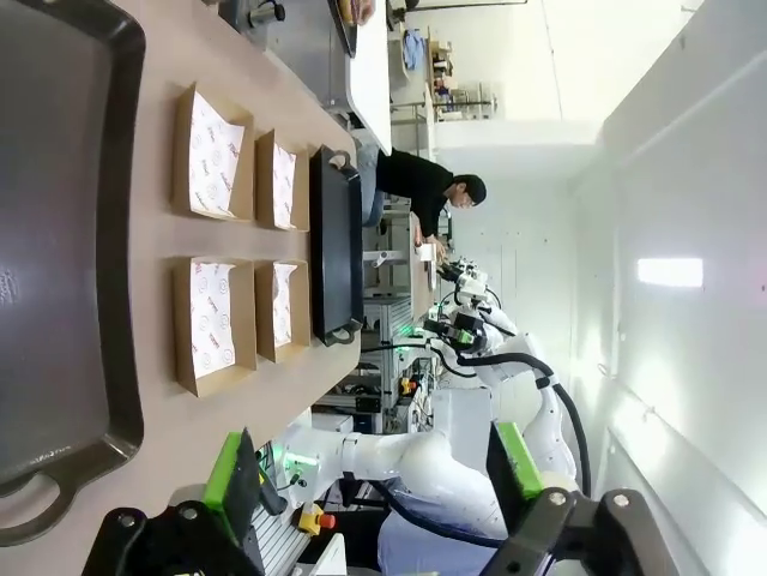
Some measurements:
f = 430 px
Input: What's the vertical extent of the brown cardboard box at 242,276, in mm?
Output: 22
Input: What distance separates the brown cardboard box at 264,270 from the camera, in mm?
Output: 586
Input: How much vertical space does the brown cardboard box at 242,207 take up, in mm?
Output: 18
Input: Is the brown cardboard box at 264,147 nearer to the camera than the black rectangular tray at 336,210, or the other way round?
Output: brown cardboard box
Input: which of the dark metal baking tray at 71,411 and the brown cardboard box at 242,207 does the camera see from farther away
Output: brown cardboard box
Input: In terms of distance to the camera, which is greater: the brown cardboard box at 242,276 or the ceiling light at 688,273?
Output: ceiling light
